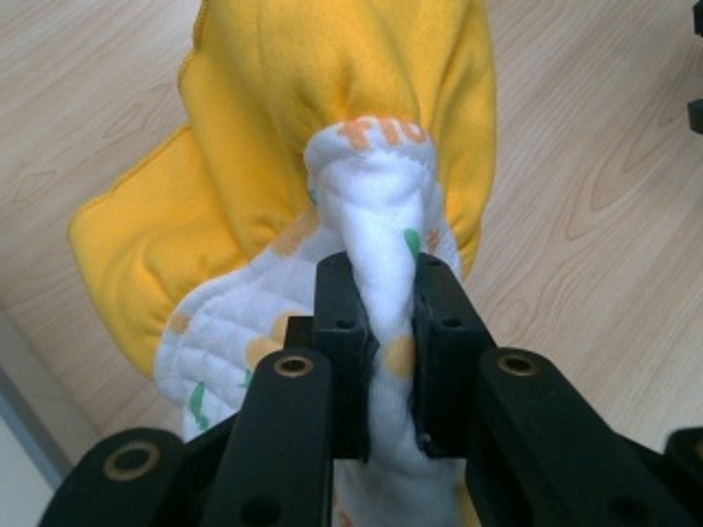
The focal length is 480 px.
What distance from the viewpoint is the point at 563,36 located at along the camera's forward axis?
14.16 inches

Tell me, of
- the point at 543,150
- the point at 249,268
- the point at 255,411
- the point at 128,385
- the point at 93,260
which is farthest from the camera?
the point at 543,150

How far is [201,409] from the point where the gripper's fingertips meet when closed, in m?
0.069

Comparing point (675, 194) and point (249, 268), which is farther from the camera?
point (675, 194)

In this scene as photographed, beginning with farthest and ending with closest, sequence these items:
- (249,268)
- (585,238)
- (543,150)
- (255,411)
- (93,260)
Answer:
(543,150), (585,238), (93,260), (249,268), (255,411)

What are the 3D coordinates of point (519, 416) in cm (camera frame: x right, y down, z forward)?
(2.1, 1.9, 6.1)

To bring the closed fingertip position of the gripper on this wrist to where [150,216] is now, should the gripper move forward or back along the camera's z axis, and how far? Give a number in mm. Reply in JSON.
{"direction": "forward", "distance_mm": 55}

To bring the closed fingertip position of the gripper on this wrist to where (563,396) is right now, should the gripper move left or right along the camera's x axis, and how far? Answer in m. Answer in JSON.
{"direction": "right", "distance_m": 0.024}

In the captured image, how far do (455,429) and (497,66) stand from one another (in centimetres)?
32.7

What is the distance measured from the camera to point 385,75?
8.9 centimetres

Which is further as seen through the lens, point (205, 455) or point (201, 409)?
point (201, 409)

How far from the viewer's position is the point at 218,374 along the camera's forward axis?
136 mm

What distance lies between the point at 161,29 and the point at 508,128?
0.262 meters

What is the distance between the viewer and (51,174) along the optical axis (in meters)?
0.302

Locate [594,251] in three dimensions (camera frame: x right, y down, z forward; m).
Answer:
(0.149, -0.007, 0.299)

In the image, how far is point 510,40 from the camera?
356 millimetres

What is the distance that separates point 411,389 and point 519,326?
0.213m

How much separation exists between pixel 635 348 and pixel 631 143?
141mm

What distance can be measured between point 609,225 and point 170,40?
32.9 centimetres

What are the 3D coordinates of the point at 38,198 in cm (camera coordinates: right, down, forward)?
(-20.2, -4.2, 29.6)

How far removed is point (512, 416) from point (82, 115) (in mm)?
351

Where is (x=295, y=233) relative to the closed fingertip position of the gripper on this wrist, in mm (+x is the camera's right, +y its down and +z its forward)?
(-19, -15, 12)

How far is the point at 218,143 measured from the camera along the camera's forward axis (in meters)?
0.145

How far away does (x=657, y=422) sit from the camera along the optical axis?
265 millimetres

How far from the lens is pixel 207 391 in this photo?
0.142 metres

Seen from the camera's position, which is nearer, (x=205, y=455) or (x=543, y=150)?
(x=205, y=455)

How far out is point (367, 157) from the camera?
88 millimetres
